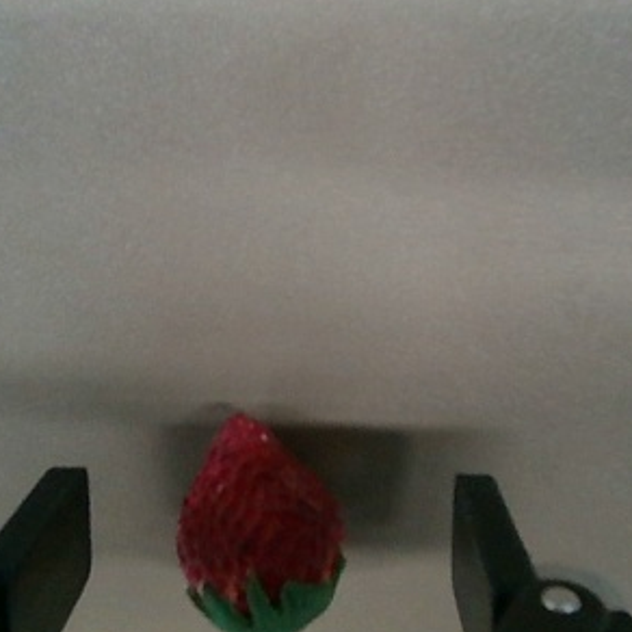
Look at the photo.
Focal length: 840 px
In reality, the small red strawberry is 1.2 inches wide.
